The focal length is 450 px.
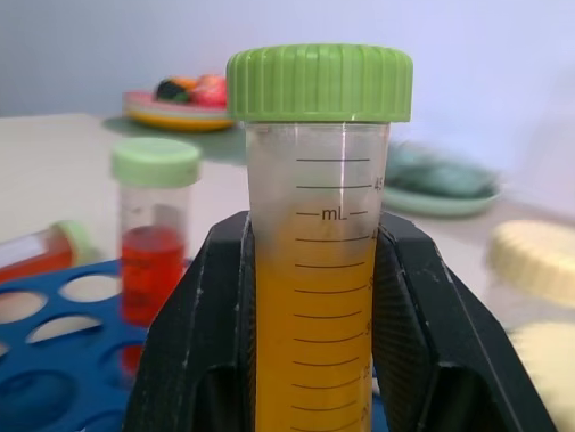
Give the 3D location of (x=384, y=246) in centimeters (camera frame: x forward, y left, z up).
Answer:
(8.3, -1.8, -0.6)

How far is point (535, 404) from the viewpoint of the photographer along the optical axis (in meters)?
0.059

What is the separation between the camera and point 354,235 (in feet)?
0.271

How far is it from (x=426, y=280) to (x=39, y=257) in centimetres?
26.6

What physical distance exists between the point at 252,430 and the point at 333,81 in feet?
0.175

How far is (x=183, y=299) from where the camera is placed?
66 millimetres

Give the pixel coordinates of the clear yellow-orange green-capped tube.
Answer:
(319,269)

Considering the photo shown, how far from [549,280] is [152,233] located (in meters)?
0.133

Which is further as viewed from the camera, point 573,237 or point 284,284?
point 573,237

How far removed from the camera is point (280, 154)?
7.9 cm

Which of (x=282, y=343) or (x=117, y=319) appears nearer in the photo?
(x=282, y=343)

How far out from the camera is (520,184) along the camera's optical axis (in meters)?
0.589

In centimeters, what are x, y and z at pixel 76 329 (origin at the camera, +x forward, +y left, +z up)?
(18.5, 8.8, -4.8)

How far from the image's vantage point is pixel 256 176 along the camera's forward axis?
8.4cm

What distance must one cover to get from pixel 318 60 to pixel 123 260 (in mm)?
142

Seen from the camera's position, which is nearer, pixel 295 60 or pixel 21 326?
pixel 295 60

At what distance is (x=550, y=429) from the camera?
57mm

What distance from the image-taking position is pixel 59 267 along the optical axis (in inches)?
11.15
